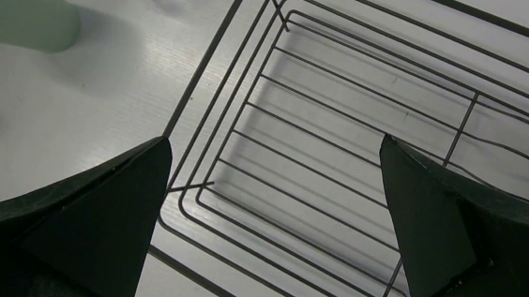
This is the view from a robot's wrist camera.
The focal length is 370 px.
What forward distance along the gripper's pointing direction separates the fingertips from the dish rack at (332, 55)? ~19.5 centimeters
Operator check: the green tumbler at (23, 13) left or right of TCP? Left
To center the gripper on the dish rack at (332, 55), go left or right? Right
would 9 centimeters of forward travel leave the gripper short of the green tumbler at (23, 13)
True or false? True
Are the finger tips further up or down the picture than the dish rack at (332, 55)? Down
